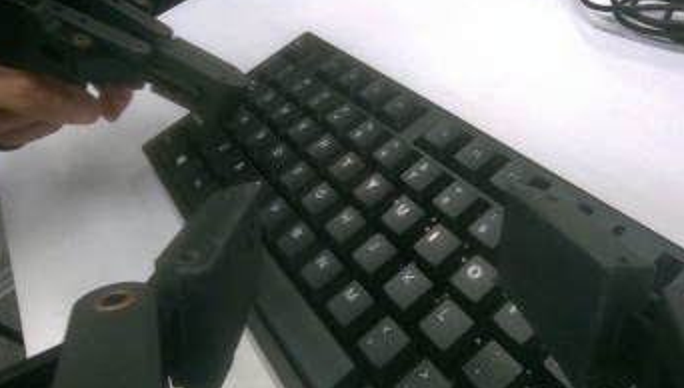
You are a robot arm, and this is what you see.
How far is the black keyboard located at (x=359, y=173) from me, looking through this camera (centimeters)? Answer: 19.3cm
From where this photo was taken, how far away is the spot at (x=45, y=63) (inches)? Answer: 6.8in
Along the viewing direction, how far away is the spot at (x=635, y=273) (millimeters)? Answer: 66mm
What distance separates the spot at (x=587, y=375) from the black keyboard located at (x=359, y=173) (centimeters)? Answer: 13.1cm
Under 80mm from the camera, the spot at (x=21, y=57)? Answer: no
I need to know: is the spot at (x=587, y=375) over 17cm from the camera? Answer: no
